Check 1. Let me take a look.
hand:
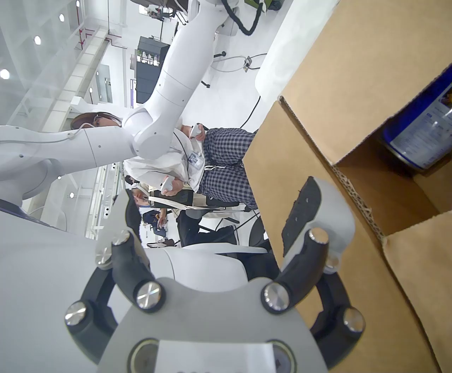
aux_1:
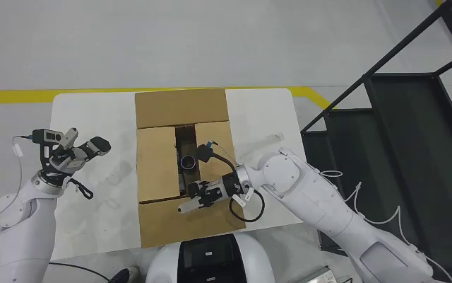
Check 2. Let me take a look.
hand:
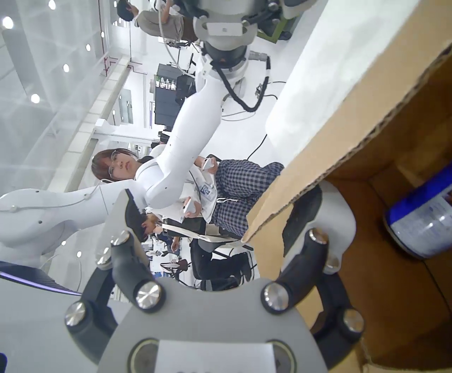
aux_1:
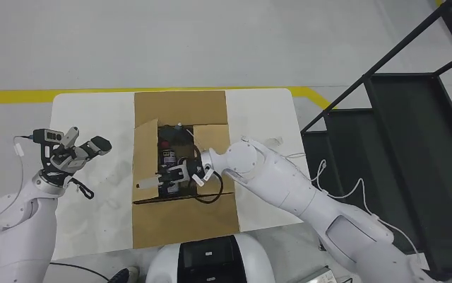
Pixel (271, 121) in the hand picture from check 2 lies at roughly 51.3 centimeters from the camera.
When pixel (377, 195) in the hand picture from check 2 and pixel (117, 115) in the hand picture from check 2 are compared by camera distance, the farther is pixel (117, 115) in the hand picture from check 2.
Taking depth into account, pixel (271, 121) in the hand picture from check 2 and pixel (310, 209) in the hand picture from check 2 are 48.3 centimeters apart.
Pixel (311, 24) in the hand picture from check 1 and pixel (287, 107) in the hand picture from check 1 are 31.0 centimeters apart.
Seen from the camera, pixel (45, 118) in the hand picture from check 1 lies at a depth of 389.1 centimeters.
